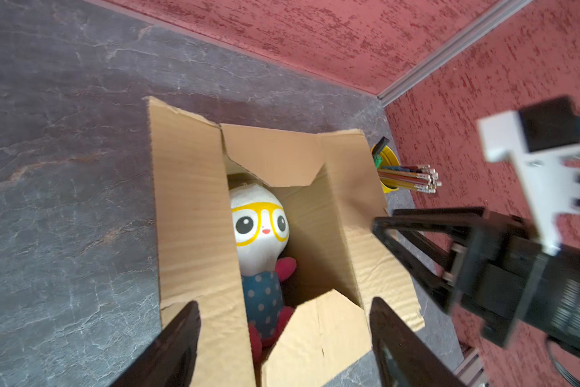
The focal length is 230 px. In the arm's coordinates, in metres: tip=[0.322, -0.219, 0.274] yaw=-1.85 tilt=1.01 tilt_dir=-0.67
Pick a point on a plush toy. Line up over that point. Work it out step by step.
Plush toy: at (261, 226)
Going straight down, the gripper lands at: (216, 306)
Offset right in the image ≈ 0.072 m
Offset up in the image ≈ 0.081 m
Image right, in the arm's axes = (cos(yaw), sin(yaw)) = (cos(-1.85), sin(-1.85)) = (-0.276, -0.961)
Image up, in the arm's axes = (-sin(yaw), cos(yaw)) = (0.961, -0.276)
Move = offset right × image right + offset up × image up = 0.072 × (-0.276, -0.961) + 0.081 × (0.961, -0.276) = (0.058, -0.092) m
New position = tip + move = (0.322, -0.219) + (0.058, -0.092) = (0.380, -0.311) m
Length of the move = √(0.058² + (-0.092)²) = 0.109 m
Lined up before the move (within 0.02 m)? 0.109 ≥ 0.02, so no
